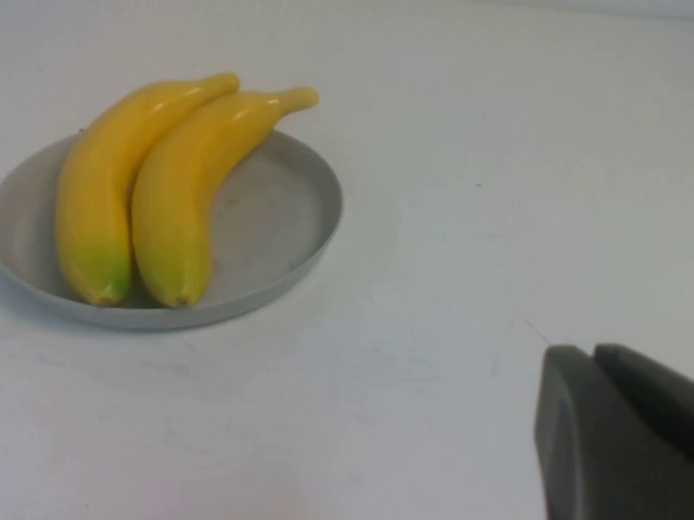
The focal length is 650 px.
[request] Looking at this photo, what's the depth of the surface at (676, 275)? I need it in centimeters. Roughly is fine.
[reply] 37 centimeters
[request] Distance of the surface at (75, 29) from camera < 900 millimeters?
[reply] Yes
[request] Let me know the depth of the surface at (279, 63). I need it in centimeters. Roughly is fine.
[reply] 53 centimeters
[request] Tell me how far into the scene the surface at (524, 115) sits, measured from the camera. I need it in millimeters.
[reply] 499 millimeters
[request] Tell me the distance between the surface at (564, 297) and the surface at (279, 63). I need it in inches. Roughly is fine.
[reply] 12 inches
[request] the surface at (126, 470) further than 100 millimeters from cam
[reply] Yes
